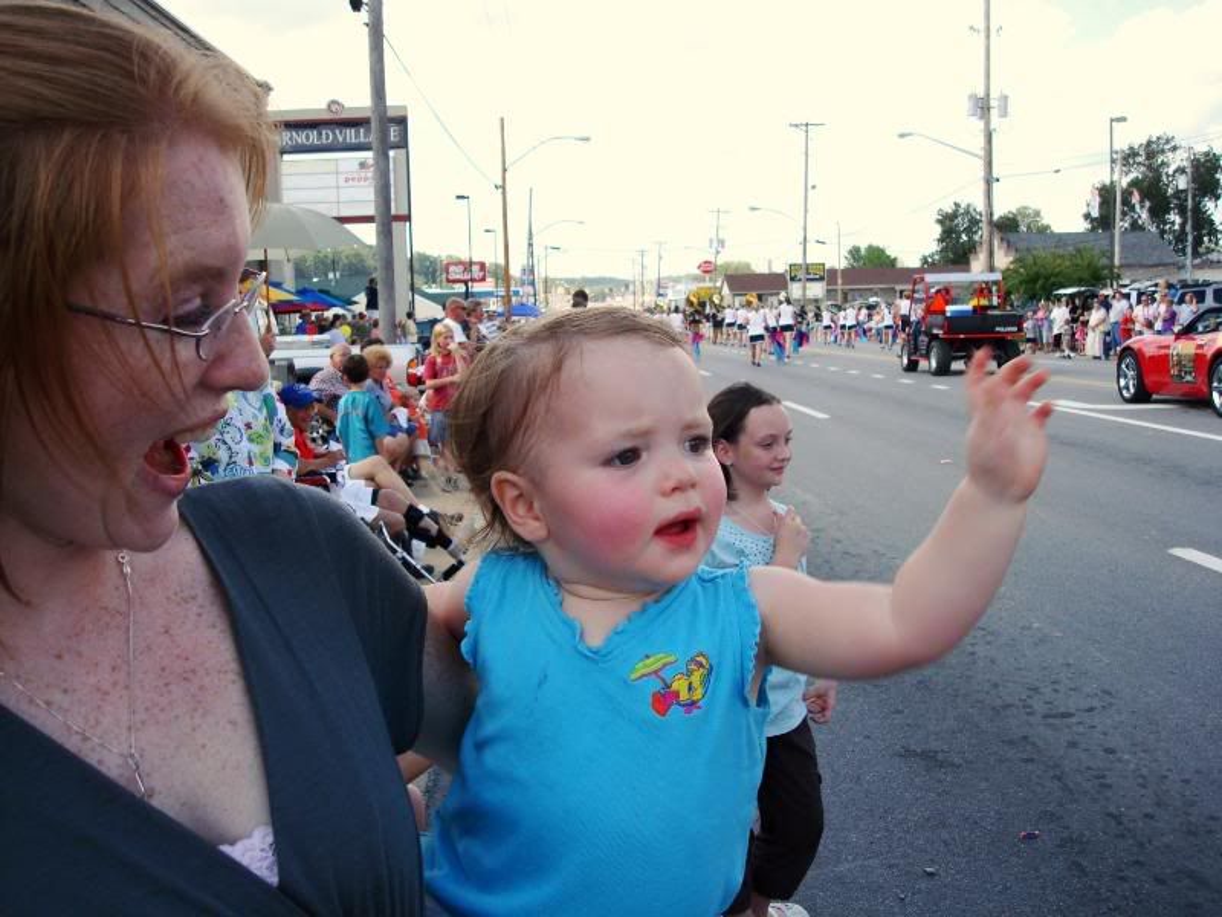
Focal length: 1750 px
The distance from the camera to the light blue tank top at (x=778, y=677) comes out to 308 cm.
